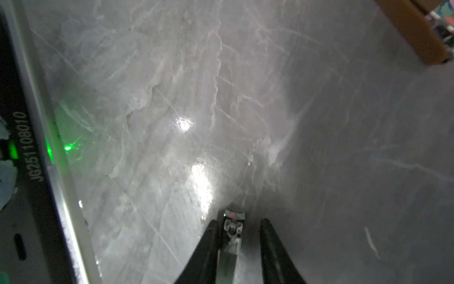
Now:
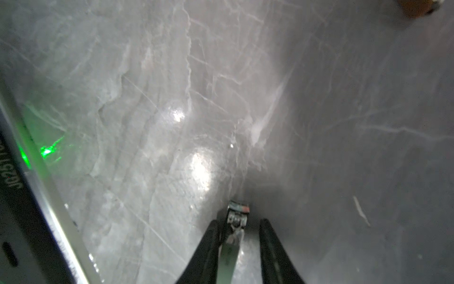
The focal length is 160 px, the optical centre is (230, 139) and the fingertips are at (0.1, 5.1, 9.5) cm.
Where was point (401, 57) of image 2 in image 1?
[416, 98]
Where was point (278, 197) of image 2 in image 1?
[290, 219]
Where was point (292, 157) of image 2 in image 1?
[306, 181]
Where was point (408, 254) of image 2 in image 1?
out of view
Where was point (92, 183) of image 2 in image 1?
[109, 184]
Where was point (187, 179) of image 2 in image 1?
[202, 191]
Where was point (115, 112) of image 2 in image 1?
[142, 119]
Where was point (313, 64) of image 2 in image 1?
[333, 96]
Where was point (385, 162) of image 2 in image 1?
[397, 197]
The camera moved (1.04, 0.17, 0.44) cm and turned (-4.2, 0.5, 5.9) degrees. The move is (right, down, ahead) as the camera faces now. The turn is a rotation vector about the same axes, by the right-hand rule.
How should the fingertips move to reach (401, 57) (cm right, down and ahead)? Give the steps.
Same point in image 1: (416, 98)
Lens distortion: small
With the camera's turn undone = (416, 98) rotated by (4.2, -0.5, -5.9) degrees = (412, 66)
Disparity in x = 412 - 401 = 11 px
Pixels from centre = 412 - 230 = 182 px
Depth = (focal length * move right - pixels from centre * move ahead) / disparity = (160 * 1.04 - 182 * 0.44) / 11 = (166.4 - 80.08) / 11 = 86.32 / 11 = 7.8 cm
Right of the camera: about 8.4 cm
Down from the camera: about -3.8 cm
Offset = (right, down, depth) - fingertips = (8.4, -3.8, 7.8) - (0.1, 5.1, 9.5) = (8.3, -8.9, -1.7) cm
Between the fingers? no
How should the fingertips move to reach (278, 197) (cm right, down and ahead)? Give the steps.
Same point in image 1: (290, 219)
Lens distortion: small
With the camera's turn undone = (290, 219) rotated by (4.2, -0.5, -5.9) degrees = (294, 198)
Disparity in x = 294 - 278 = 16 px
Pixels from centre = 294 - 230 = 64 px
Depth = (focal length * move right - pixels from centre * move ahead) / disparity = (160 * 1.04 - 64 * 0.44) / 16 = (166.4 - 28.16) / 16 = 138.24 / 16 = 8.6 cm
Right of the camera: about 2.6 cm
Down from the camera: about 2.9 cm
Offset = (right, down, depth) - fingertips = (2.6, 2.9, 8.6) - (0.1, 5.1, 9.5) = (2.5, -2.2, -0.9) cm
Between the fingers? no
